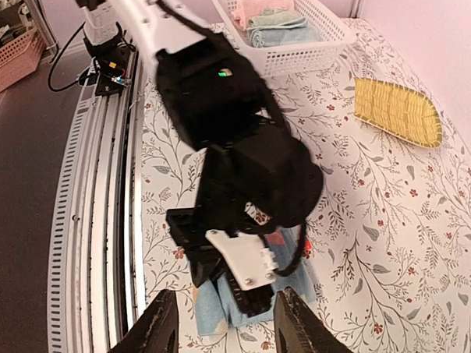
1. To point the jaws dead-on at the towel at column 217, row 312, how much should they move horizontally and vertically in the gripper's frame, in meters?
Shift 0.008 meters to the left and 0.218 meters down.
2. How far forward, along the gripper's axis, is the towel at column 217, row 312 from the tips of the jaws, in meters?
0.136 meters along the approach axis.
